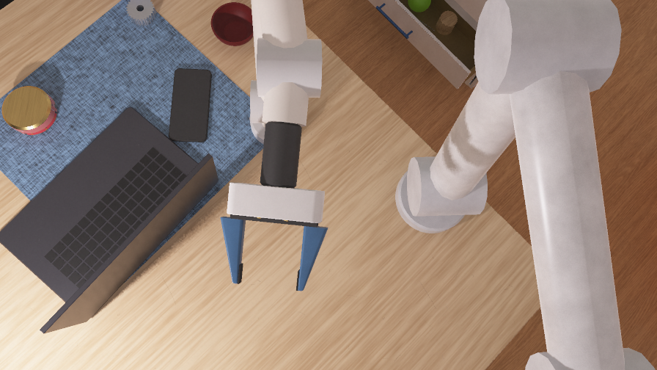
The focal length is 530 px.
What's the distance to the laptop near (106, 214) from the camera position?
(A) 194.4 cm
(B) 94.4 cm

(B)

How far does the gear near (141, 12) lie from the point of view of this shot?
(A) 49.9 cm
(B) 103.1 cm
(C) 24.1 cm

(B)

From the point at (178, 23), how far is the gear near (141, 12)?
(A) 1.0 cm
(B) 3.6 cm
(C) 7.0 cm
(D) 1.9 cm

(C)

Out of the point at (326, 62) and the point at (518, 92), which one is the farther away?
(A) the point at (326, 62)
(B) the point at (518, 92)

(A)

